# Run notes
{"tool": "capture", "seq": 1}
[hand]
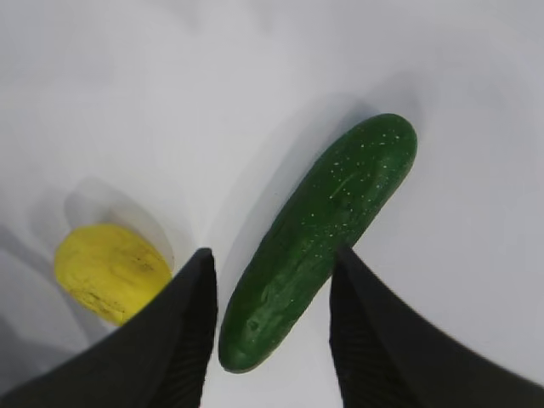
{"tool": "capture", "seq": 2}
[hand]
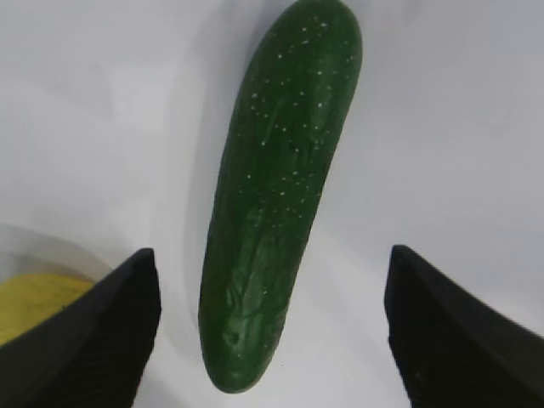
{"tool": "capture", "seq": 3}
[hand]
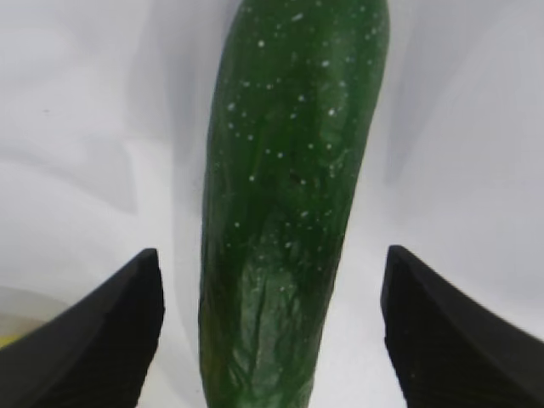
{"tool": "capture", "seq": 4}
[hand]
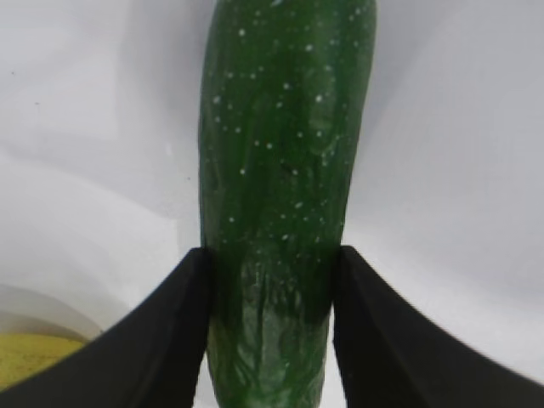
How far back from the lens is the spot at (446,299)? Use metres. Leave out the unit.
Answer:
0.153
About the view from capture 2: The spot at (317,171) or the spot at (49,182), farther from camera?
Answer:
spot at (49,182)
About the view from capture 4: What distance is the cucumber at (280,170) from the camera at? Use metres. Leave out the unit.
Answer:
0.097
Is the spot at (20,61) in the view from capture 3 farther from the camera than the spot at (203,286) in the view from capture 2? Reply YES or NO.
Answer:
NO
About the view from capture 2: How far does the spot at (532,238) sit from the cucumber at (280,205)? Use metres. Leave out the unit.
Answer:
0.126
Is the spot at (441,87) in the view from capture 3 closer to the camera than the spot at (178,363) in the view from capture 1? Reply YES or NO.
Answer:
NO
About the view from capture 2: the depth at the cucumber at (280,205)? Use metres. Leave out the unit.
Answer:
0.155
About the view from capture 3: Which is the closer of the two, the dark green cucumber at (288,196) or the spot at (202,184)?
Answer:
dark green cucumber at (288,196)
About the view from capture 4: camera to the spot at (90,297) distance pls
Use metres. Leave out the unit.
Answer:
0.161
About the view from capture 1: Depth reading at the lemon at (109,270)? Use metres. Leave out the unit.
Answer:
0.225
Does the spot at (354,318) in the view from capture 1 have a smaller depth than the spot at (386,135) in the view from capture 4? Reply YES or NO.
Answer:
YES
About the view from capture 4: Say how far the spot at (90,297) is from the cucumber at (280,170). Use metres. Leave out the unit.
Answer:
0.107
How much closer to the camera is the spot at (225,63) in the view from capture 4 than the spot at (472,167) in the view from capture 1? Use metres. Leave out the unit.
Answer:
0.157
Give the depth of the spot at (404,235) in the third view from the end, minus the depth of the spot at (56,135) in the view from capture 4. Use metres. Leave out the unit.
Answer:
0.059
